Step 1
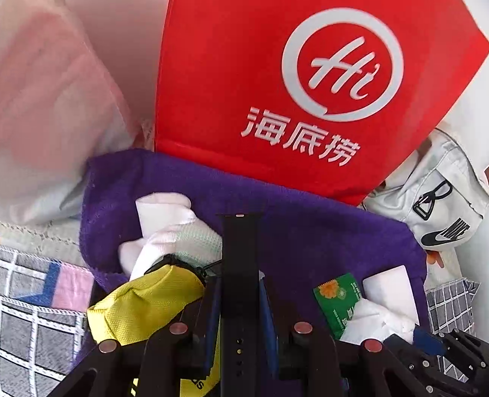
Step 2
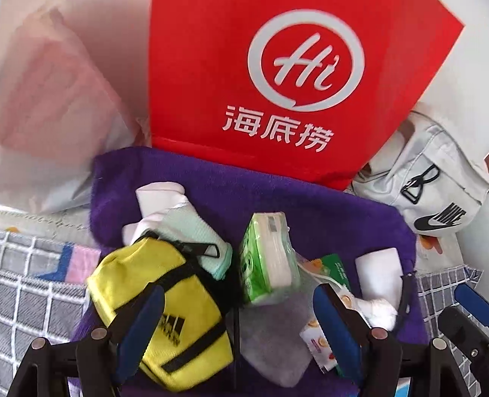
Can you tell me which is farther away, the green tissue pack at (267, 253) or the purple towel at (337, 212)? purple towel
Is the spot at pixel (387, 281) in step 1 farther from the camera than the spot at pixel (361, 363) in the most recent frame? yes
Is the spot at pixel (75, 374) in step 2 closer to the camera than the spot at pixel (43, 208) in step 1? yes
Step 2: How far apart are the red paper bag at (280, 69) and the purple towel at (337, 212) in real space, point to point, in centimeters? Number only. 17.4
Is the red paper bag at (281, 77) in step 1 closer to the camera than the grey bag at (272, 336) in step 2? yes
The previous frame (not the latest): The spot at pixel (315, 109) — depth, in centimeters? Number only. 15.0
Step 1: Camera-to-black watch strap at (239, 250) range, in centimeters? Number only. 12.6
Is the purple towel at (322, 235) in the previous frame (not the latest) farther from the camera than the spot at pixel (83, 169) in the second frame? yes
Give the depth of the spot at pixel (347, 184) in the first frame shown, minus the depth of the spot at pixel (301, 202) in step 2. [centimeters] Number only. -3.2
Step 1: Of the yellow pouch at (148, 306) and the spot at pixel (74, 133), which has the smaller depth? yellow pouch at (148, 306)
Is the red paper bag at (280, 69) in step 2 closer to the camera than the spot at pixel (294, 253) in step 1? yes
